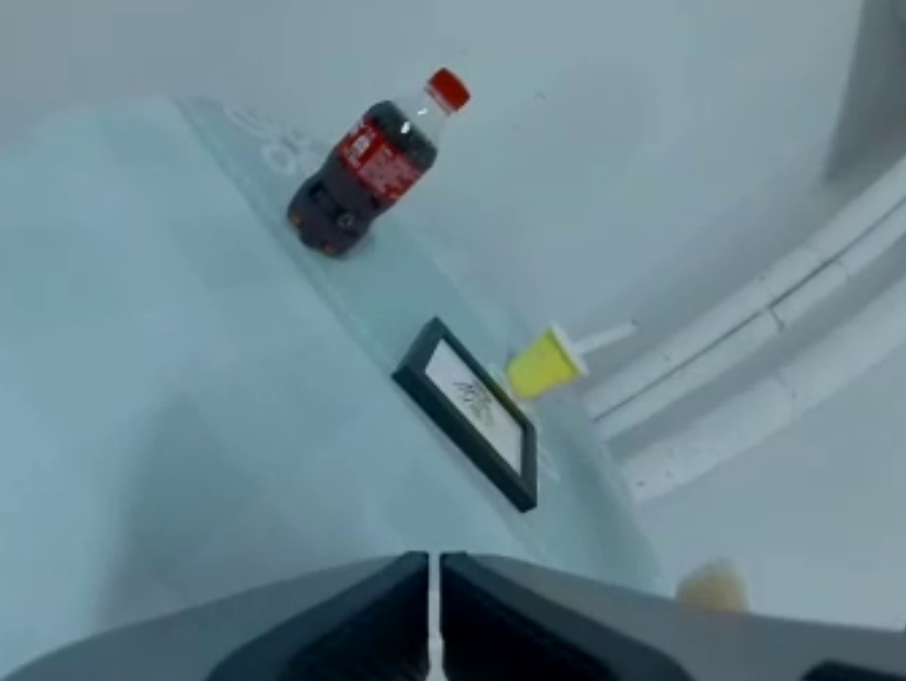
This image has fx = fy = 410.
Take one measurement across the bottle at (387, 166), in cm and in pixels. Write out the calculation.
Real size ≈ 5.5 cm
Endpoints: (352, 131), (408, 187)
Size in pixels = √((408 − 352)² + (187 − 131)²) = 79 px
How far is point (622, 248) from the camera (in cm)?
88.7
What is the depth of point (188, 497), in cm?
13.2
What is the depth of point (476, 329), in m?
0.488
